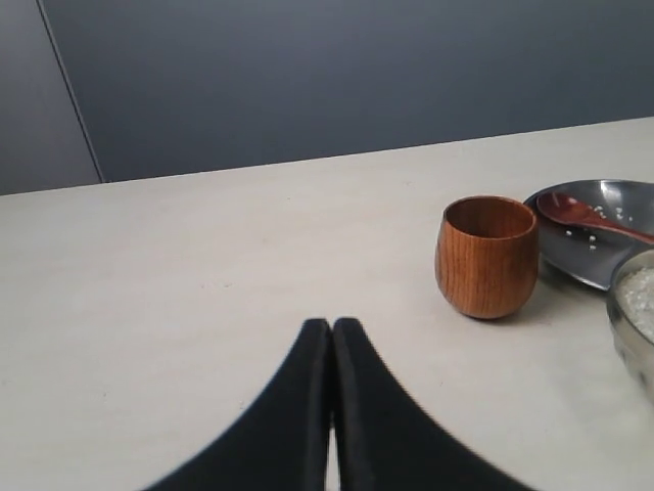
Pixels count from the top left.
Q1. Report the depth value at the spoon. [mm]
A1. 490mm

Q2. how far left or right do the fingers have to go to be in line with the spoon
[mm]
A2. Right: 224mm

